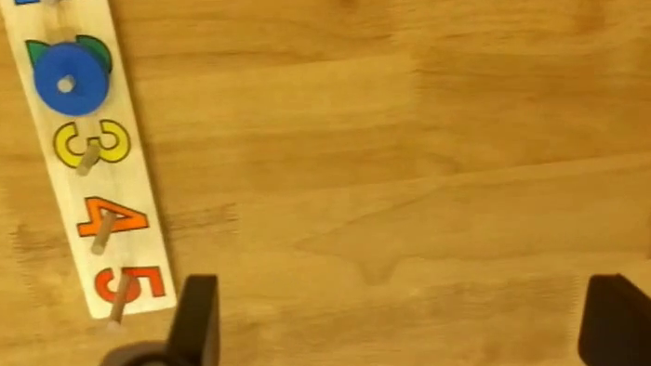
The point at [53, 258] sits 0.40 m from the camera.
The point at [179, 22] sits 0.36 m from the camera.
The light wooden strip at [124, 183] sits 0.39 m from the camera.
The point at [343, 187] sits 0.41 m from the camera.
